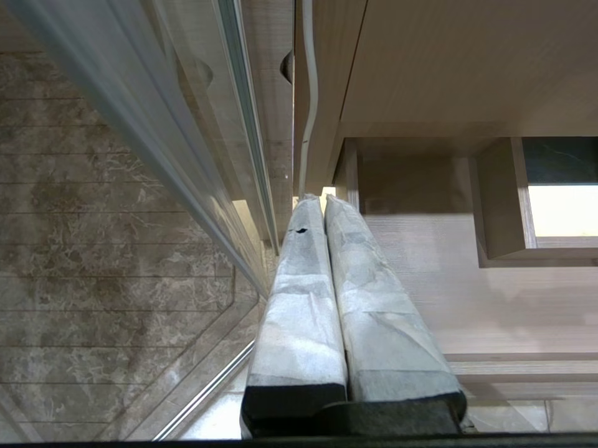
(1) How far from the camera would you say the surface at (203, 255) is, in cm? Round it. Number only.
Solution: 90
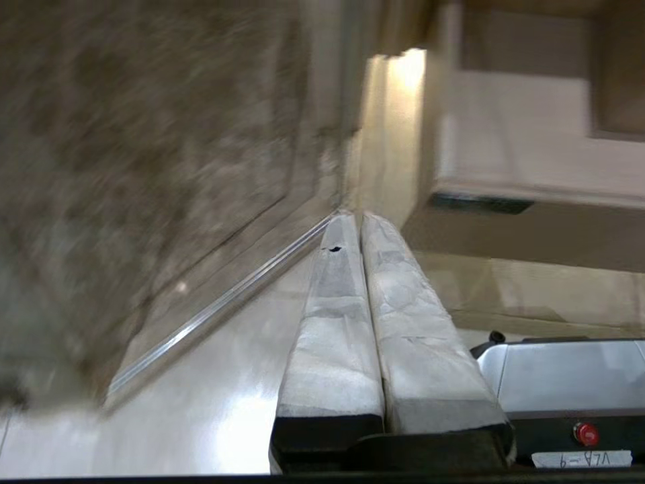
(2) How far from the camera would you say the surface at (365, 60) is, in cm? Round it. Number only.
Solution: 64
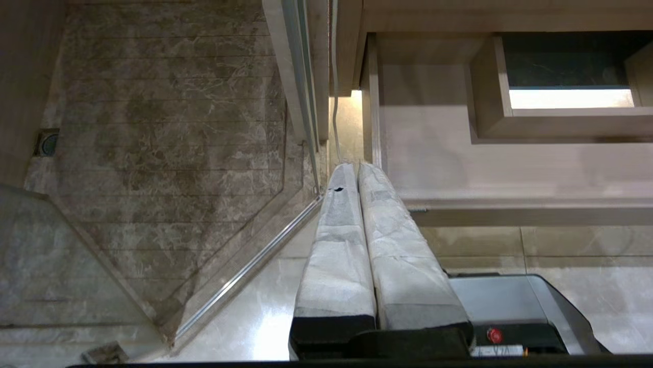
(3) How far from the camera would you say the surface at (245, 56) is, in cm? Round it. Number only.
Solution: 103
